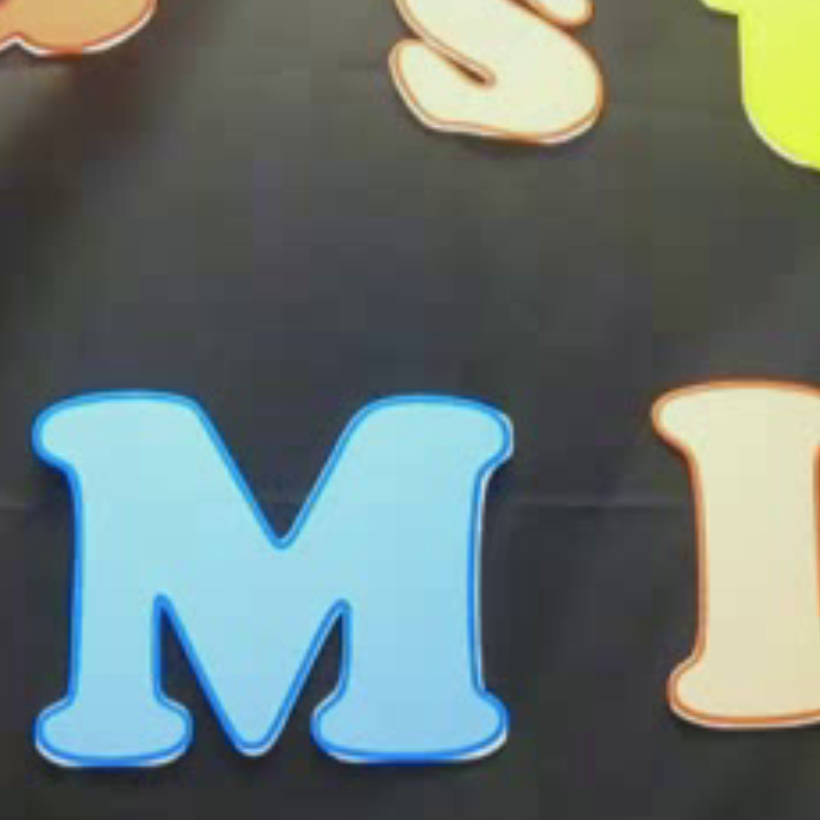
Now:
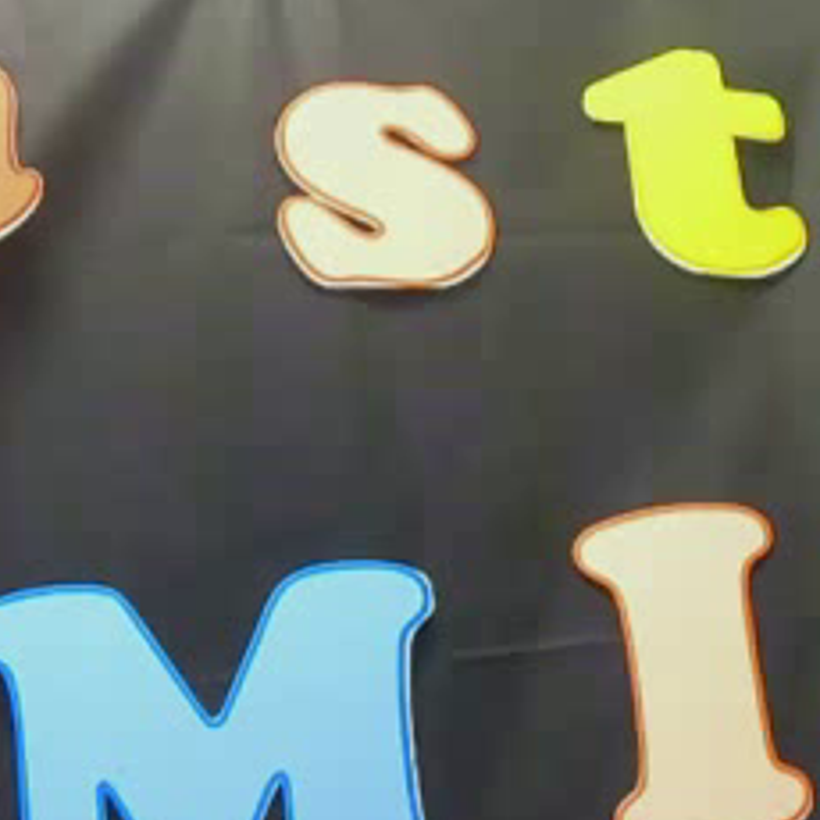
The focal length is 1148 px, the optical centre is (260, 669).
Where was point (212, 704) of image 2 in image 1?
[280, 525]
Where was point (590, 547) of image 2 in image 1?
[670, 411]
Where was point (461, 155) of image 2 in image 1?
[577, 22]
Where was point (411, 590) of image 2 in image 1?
[491, 431]
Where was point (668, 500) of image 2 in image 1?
[750, 377]
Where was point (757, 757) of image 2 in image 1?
[813, 638]
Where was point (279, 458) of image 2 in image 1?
[370, 288]
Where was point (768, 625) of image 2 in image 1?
out of view
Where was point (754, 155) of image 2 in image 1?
out of view
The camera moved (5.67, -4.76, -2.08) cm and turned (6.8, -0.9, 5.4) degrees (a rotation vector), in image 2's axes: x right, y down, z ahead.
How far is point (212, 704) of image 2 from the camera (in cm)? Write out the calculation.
In image 1: (280, 525)
Lens distortion: too large to triangulate
Estimated depth ≈ 84.1 cm
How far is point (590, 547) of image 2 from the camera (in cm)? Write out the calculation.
In image 1: (670, 411)
Lens distortion: too large to triangulate
Estimated depth ≈ 87.2 cm
